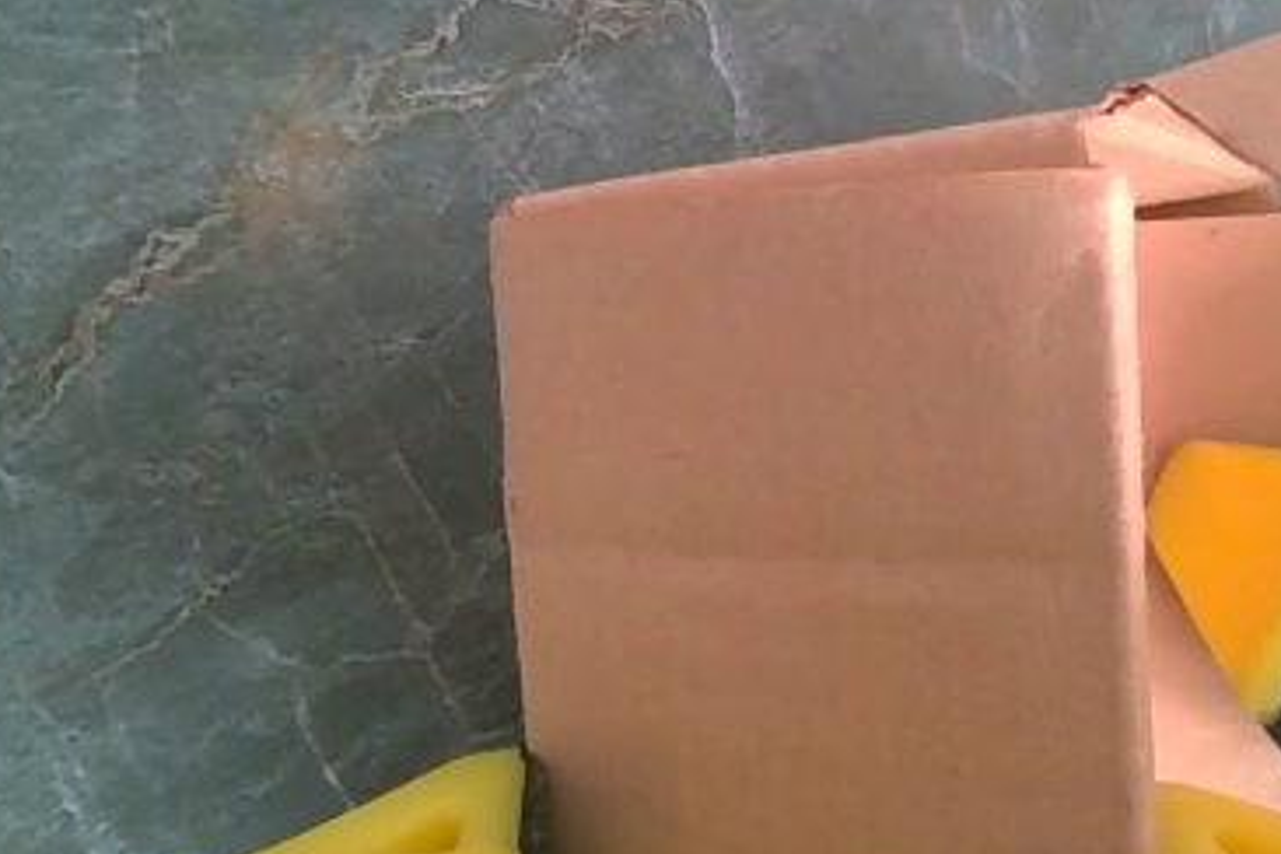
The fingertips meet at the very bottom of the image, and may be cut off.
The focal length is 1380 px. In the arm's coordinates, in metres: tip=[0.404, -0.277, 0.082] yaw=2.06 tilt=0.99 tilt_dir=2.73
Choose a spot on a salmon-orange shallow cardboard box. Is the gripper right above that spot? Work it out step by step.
Salmon-orange shallow cardboard box: at (866, 680)
Spot straight below the gripper: (343, 730)
Offset right in the image ≈ -0.012 m, ignoring height (the point only appears right of the landing spot because of the viewpoint)
Offset up in the image ≈ 0.013 m
Image right, in the arm's axes = (cos(yaw), sin(yaw)) = (cos(2.06), sin(2.06)) = (-0.470, 0.883)
Image up, in the arm's axes = (-sin(yaw), cos(yaw)) = (-0.883, -0.470)
Move = offset right * image right + offset up * image up = -0.012 * (-0.470, 0.883) + 0.013 * (-0.883, -0.470) = (-0.006, -0.017) m
Target = tip + move = (0.404, -0.277) + (-0.006, -0.017) = (0.398, -0.294) m
Length of the move = sqrt((-0.006)^2 + (-0.017)^2) = 0.018 m
Lined up (within 0.02 m)? 0.018 < 0.02, so yes
